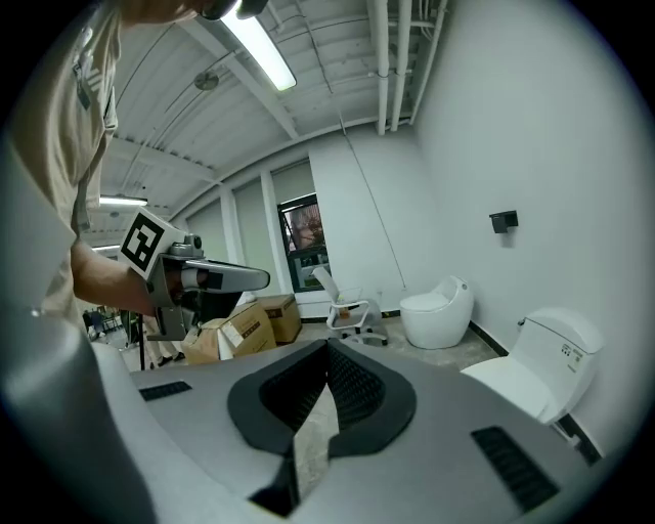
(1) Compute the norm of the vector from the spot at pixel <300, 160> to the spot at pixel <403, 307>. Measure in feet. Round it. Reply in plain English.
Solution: The actual distance between the spot at pixel <300, 160> and the spot at pixel <403, 307> is close to 8 ft.
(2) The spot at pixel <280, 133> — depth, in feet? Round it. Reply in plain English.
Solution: The camera sees the spot at pixel <280, 133> at a depth of 6 ft.
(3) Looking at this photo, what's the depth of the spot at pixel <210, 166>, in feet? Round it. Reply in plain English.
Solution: Looking through the camera, the spot at pixel <210, 166> is about 7 ft away.
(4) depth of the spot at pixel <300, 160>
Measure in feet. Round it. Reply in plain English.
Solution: Judging by eye, the spot at pixel <300, 160> is 7 ft from the camera.
